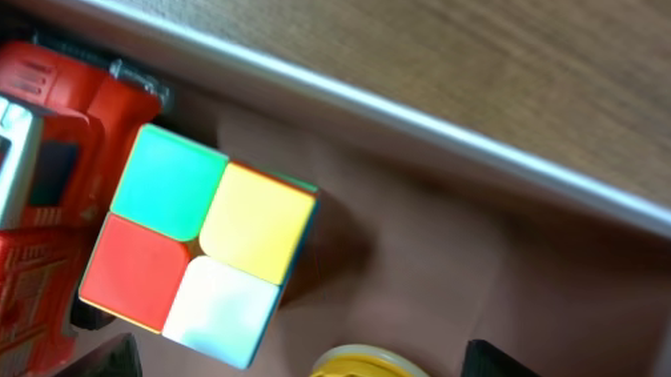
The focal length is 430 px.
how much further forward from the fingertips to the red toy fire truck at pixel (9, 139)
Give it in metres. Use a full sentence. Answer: Along the gripper's pointing direction, the red toy fire truck lies ahead of the fingertips by 0.021m.
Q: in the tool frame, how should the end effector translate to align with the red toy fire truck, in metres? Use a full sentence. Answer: Getting the TCP in line with the red toy fire truck takes 0.068m left and 0.043m up.
